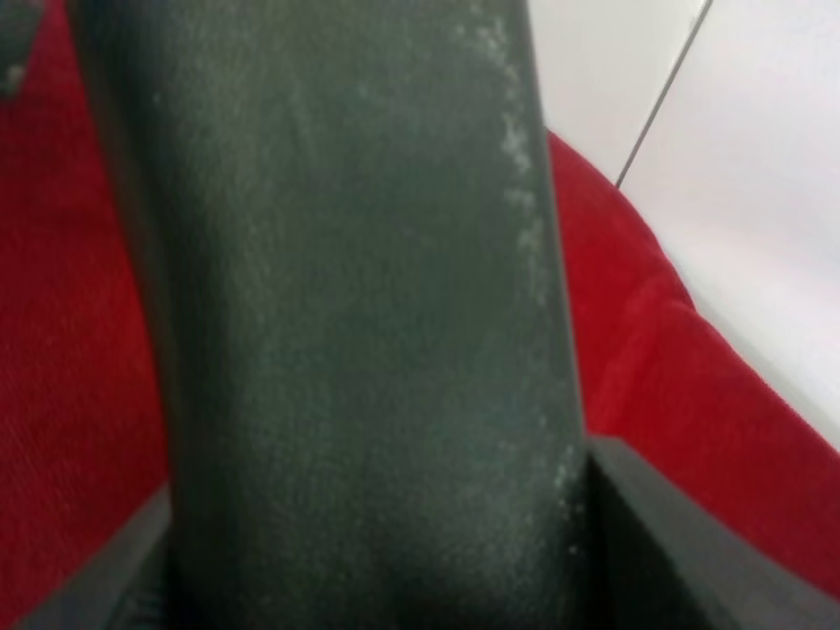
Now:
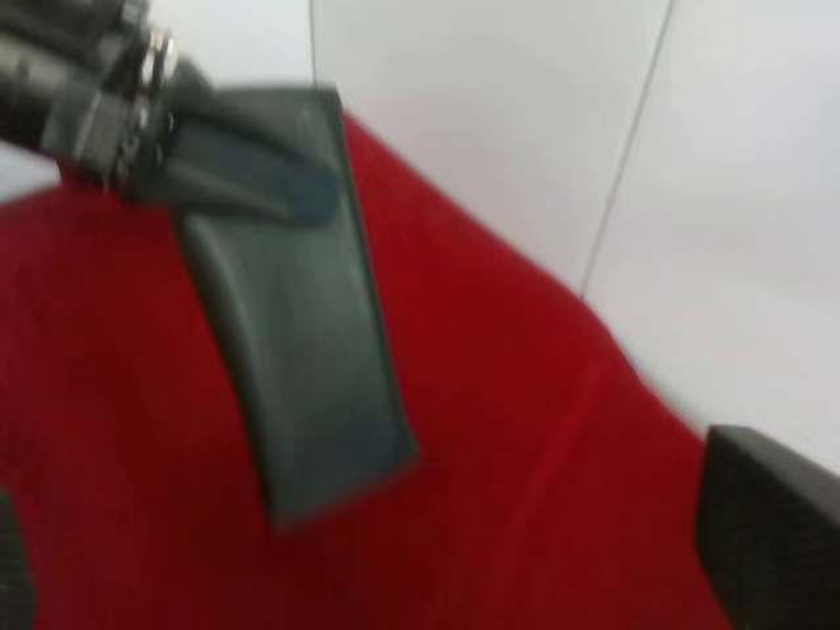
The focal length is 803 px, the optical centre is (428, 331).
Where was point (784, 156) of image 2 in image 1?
out of view
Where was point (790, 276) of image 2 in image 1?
out of view
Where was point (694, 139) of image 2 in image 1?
out of view
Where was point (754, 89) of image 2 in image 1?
out of view
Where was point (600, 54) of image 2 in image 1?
out of view
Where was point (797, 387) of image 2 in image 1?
out of view
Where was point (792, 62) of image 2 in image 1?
out of view
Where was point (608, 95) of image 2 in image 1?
out of view
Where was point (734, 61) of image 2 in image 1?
out of view
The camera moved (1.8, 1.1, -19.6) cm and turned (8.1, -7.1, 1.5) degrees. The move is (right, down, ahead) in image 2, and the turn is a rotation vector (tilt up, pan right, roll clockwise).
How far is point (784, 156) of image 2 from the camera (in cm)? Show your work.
In image 1: out of view, so can't triangulate
Estimated depth: about 39.3 cm
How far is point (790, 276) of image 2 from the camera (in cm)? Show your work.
In image 1: out of view, so can't triangulate
Estimated depth: about 42.1 cm
